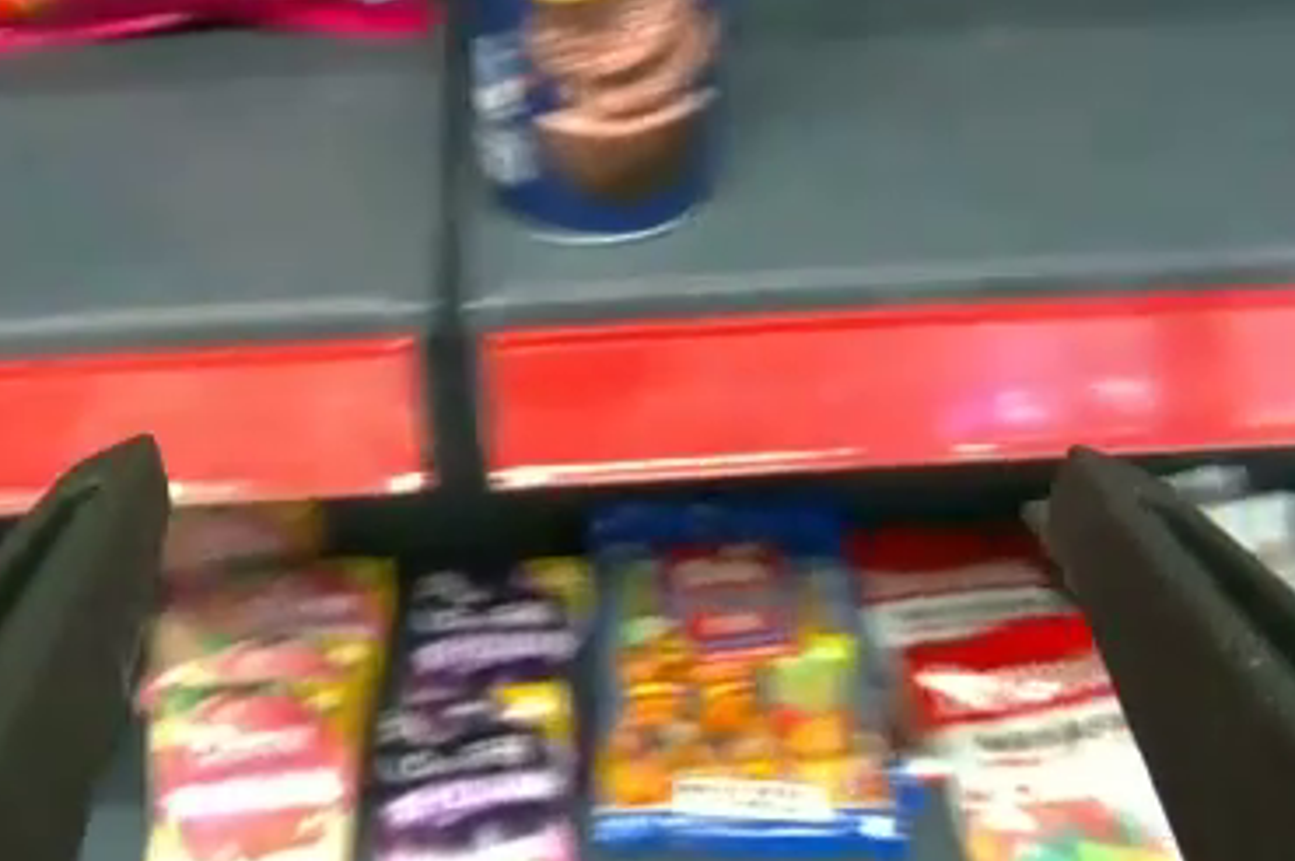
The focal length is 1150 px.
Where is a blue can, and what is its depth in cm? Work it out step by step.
Position in the image: (596, 19)
Opposite edges: (474, 55), (719, 65)
Apparent size = sqrt((719 - 474)^2 + (65 - 55)^2) = 245 px
Real size: about 6.1 cm
Distance from the camera = focal length * real size / apparent size = 1150 * 6.1 / 245 = 28.6 cm
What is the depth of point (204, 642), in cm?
71.2
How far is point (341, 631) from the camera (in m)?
0.702
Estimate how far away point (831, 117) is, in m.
0.344
